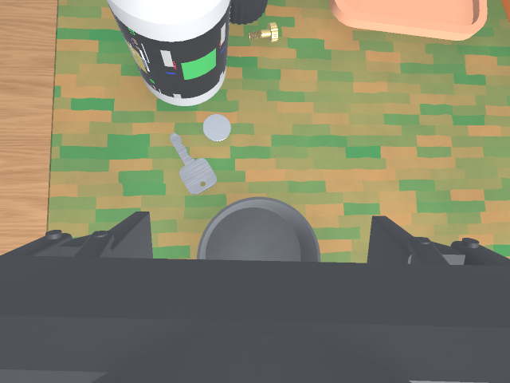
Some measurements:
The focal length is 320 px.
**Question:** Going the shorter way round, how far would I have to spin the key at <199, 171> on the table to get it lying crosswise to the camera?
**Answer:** 59 deg

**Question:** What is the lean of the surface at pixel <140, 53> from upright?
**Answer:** 0 deg

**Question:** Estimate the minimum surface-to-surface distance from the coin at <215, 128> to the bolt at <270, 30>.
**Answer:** 6.7 centimetres

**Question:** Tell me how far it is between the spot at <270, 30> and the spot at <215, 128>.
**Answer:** 9.2 centimetres

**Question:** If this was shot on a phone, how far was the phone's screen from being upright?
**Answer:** 80 deg

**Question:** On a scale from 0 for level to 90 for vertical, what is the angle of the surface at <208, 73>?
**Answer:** 90 deg

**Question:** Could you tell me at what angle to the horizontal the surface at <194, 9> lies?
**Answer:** 54 deg

